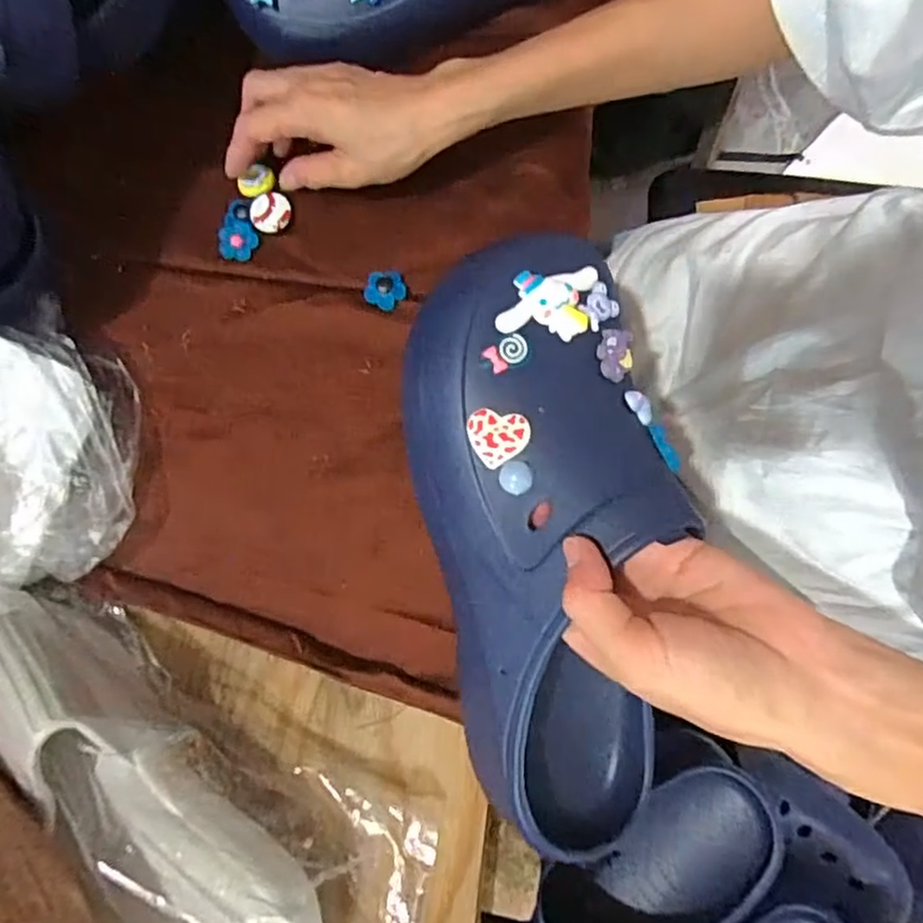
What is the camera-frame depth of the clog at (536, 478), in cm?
31.9
